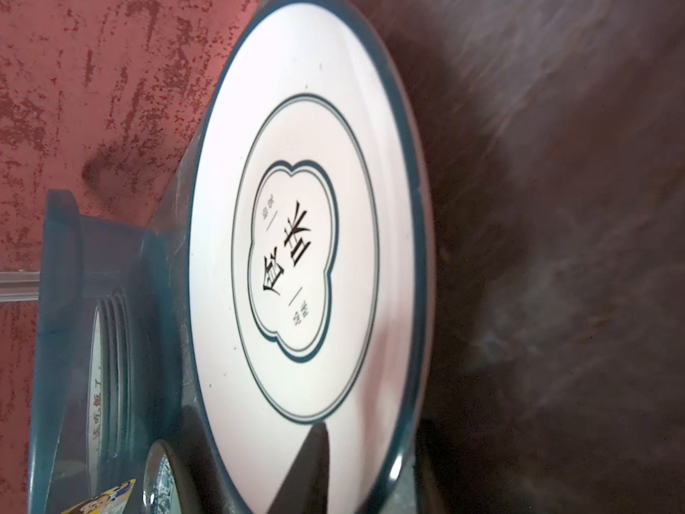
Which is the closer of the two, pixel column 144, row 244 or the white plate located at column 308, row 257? The white plate located at column 308, row 257
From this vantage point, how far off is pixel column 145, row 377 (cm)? 28.2 centimetres
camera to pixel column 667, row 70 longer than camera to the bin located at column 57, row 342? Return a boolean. False
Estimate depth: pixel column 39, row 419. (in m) 0.226 metres
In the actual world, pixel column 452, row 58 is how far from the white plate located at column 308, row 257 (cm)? 7.8 centimetres
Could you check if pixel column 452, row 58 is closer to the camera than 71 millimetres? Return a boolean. False
